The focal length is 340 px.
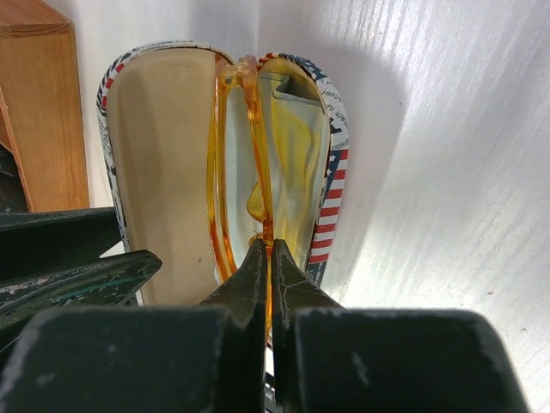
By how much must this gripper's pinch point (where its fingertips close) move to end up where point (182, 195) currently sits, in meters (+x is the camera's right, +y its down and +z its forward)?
(-0.040, -0.022, 0.004)

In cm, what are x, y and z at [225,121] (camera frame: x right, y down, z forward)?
(-2.0, -3.5, 13.8)

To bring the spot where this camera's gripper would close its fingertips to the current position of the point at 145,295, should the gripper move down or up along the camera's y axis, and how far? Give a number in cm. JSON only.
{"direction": "down", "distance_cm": 2.8}

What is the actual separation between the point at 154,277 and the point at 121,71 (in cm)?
9.9

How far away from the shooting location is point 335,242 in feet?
0.568

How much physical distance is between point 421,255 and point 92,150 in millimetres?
248

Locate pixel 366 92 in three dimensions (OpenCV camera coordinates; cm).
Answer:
(3.6, -4.5, 13.0)

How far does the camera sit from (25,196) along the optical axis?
25.1 centimetres

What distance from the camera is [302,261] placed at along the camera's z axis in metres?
0.138

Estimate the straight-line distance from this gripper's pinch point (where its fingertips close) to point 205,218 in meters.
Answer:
0.041

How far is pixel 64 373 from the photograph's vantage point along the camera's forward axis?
31mm

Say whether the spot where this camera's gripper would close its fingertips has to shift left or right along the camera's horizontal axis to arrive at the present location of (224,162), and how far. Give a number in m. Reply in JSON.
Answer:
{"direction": "left", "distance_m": 0.020}

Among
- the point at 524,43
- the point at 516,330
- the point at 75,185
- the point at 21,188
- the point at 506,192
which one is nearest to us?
the point at 524,43

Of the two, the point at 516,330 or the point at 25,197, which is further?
the point at 25,197

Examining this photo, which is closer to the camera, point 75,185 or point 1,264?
point 1,264

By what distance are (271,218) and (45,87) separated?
179 millimetres

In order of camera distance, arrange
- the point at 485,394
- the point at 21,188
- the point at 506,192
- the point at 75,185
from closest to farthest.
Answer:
the point at 485,394, the point at 506,192, the point at 21,188, the point at 75,185

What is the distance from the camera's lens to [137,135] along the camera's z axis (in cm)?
12.4

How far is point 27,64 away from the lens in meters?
0.195

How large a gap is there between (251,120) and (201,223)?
64 mm

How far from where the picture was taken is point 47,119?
0.226m

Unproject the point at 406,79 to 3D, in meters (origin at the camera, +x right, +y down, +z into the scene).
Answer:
(0.047, -0.046, 0.120)

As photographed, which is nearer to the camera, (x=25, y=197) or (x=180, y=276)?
(x=180, y=276)

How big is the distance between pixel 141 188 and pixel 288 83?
7.1cm

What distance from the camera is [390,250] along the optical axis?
0.517 ft

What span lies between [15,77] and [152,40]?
9.0cm

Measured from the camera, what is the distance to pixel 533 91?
102 mm
